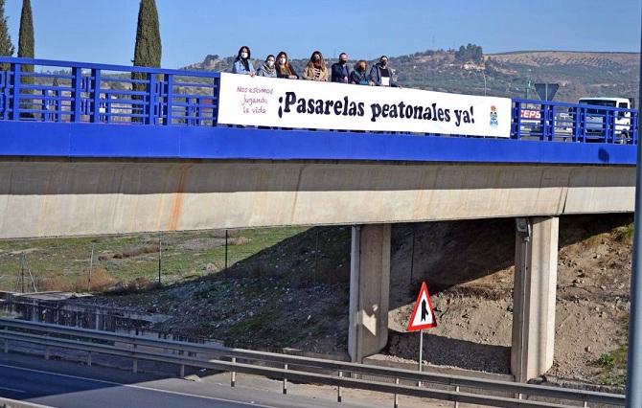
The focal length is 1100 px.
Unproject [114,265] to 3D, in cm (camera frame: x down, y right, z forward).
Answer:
(275, -920, 4888)

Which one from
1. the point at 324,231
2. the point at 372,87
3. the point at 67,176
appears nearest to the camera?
the point at 67,176

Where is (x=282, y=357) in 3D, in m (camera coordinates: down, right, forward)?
(3.08, -0.78, 22.00)

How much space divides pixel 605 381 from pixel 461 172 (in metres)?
5.56

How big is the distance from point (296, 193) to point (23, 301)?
1940 cm

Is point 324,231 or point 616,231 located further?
point 324,231

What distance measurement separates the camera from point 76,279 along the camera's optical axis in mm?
43938

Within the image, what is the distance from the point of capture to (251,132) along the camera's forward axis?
16.6m

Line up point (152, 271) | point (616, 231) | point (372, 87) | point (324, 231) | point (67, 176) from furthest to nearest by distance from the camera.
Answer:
point (152, 271)
point (324, 231)
point (616, 231)
point (372, 87)
point (67, 176)

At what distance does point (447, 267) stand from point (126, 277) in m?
18.8

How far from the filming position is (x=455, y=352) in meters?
26.1

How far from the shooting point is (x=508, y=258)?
96.3 ft

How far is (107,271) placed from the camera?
153 ft

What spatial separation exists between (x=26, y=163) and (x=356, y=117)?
647 cm

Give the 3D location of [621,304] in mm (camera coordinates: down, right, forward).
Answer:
(2396, 7187, 26250)

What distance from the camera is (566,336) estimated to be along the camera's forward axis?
25906 mm

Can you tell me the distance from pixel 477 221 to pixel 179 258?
21.9 m

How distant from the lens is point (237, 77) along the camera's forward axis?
54.5ft

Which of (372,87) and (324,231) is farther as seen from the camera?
(324,231)

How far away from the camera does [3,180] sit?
45.6 ft

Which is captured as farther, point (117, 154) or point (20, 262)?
point (20, 262)

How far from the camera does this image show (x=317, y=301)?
103 feet

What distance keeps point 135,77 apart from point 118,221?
2024 centimetres
